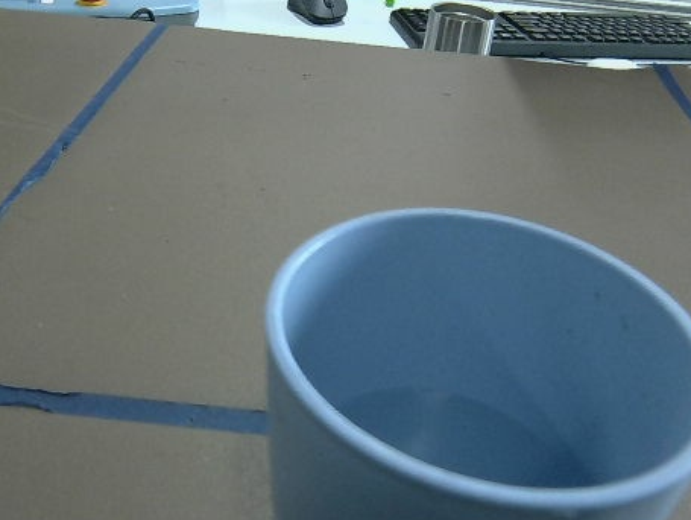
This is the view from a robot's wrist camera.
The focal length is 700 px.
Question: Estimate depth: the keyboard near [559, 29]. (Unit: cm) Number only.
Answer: 93.4

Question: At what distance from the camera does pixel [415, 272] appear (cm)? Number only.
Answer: 16.3

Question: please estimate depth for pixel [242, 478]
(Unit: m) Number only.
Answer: 0.222

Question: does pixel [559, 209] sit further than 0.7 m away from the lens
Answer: No.

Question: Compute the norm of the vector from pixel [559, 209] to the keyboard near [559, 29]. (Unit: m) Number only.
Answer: 0.638

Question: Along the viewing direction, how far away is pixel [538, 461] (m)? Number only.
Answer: 0.169

